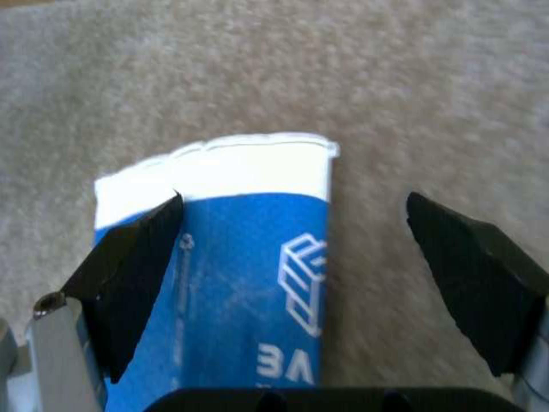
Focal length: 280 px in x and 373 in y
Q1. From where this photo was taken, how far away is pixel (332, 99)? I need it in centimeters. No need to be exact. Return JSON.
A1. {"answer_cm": 15}

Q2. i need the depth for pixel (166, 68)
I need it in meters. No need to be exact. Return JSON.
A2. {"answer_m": 0.20}

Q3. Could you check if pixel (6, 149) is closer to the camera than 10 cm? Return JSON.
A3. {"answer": false}

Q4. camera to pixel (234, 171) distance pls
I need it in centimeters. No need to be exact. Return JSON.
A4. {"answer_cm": 13}

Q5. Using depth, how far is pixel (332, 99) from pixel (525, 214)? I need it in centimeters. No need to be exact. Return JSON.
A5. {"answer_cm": 9}

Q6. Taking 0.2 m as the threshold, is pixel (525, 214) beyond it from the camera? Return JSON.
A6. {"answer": false}

